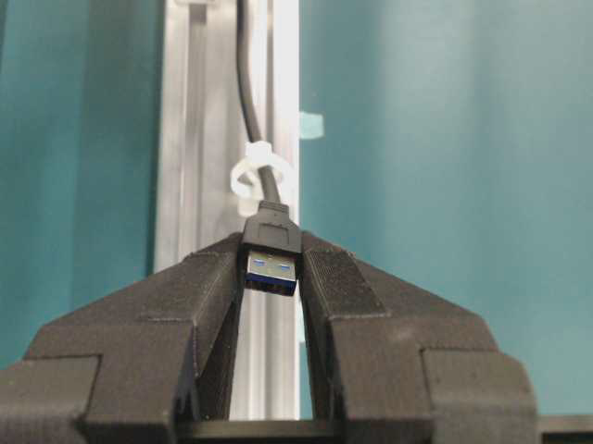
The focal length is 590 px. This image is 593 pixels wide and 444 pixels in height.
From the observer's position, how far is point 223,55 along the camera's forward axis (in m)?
0.271

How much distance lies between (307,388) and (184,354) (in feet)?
0.606

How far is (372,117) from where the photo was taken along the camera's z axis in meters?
0.283

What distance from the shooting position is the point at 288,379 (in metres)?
0.247

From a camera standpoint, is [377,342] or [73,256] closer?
[377,342]

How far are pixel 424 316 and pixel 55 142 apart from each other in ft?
0.775

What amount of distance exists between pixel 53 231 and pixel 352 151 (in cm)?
14.4

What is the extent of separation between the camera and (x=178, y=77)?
10.44 inches

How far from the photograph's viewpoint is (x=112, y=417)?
6.9 cm

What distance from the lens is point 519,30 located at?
0.293m

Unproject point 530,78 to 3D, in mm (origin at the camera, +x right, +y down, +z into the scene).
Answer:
(120, -69, 288)

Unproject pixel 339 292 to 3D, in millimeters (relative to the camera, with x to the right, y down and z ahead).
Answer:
(9, 13, 102)

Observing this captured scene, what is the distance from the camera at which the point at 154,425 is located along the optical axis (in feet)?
0.222

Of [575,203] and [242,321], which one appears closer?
[242,321]

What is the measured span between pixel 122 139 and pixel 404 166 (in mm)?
134

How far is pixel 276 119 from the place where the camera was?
0.267m

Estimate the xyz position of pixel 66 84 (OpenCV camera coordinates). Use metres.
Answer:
(-0.106, -0.065, 0.284)

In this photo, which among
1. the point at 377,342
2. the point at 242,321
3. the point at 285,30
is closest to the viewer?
the point at 377,342

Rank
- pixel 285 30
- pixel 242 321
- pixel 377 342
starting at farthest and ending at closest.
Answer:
pixel 285 30 → pixel 242 321 → pixel 377 342

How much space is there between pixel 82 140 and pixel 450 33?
7.35 inches

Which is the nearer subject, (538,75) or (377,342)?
(377,342)

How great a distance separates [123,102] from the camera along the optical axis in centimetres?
28.3

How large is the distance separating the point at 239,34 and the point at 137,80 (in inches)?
2.20
